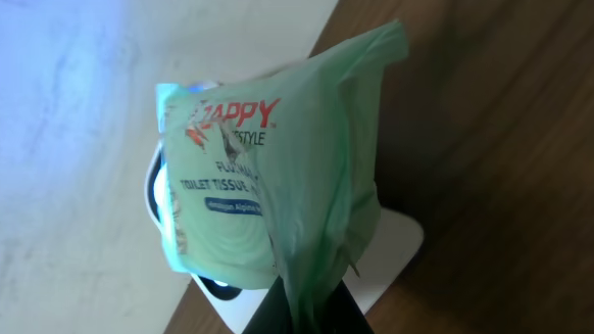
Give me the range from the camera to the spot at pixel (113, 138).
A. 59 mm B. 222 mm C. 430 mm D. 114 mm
B
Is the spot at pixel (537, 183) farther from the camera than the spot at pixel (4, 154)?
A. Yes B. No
B
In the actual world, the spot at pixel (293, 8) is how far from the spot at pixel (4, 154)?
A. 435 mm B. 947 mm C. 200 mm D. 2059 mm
C
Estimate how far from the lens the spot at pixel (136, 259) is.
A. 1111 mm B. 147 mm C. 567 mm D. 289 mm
D
